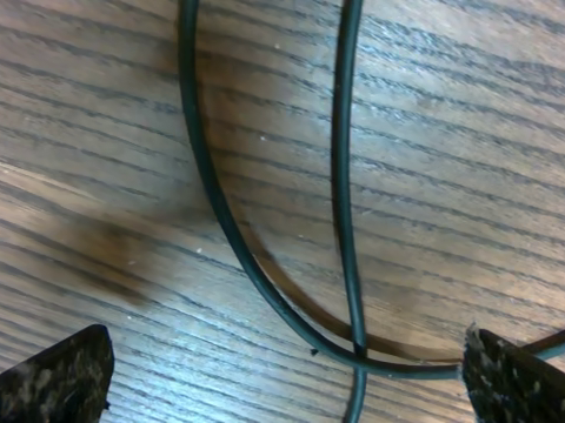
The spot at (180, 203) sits 106 mm from the camera.
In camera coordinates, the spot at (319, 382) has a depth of 122 mm.
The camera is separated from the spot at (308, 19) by 96 mm.
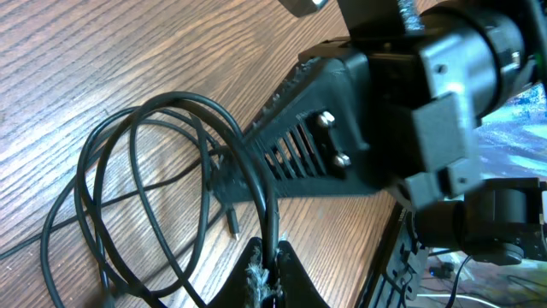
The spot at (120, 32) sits 258 mm from the camera.
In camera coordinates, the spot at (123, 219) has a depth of 229 mm.
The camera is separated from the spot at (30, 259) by 194 mm.
